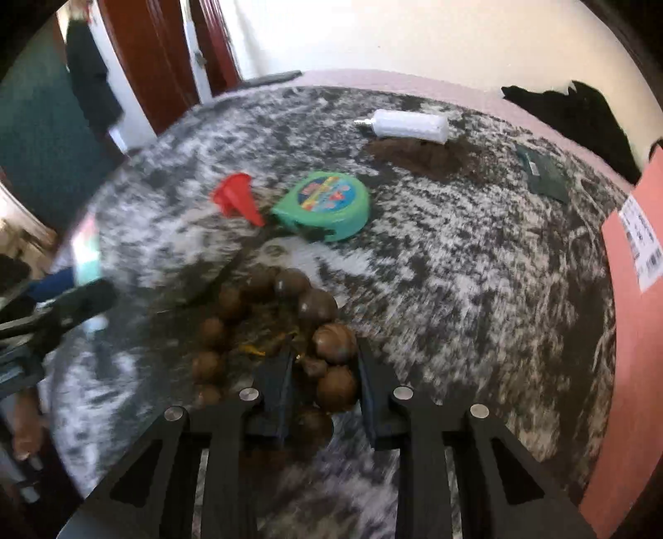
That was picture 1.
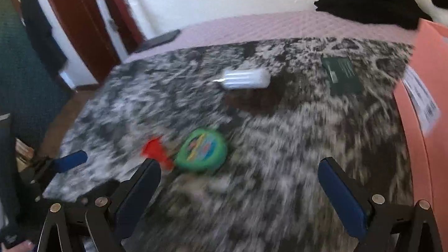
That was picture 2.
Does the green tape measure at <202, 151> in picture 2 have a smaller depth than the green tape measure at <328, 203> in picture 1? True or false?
false
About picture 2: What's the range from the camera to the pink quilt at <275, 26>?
17.0 inches
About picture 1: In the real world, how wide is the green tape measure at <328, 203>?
2.2 inches
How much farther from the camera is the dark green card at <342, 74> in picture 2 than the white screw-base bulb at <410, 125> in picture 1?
3.2 inches
